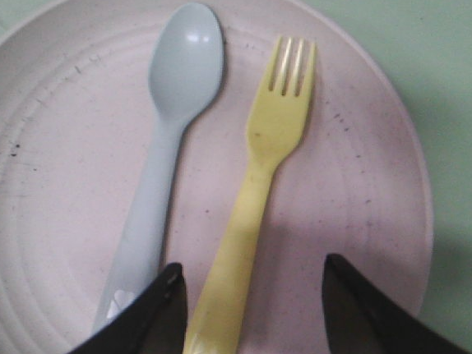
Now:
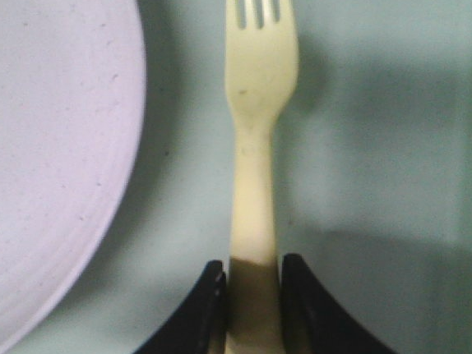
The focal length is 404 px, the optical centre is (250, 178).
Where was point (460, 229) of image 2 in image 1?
out of view
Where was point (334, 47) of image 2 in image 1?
out of view
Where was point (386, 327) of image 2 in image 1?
out of view
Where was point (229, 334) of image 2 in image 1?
on the gripper
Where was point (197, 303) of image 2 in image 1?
on the gripper
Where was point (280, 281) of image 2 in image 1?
on the gripper
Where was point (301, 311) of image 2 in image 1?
on the gripper
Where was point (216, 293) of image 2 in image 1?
on the gripper
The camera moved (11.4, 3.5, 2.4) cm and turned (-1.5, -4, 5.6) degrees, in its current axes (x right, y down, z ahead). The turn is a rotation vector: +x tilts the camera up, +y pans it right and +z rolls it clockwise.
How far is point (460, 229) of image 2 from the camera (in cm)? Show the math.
In image 1: out of view, so can't triangulate
Depth by eye: about 13.7 cm
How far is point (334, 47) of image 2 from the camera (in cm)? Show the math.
In image 1: out of view, so can't triangulate
Depth by eye: about 15.2 cm
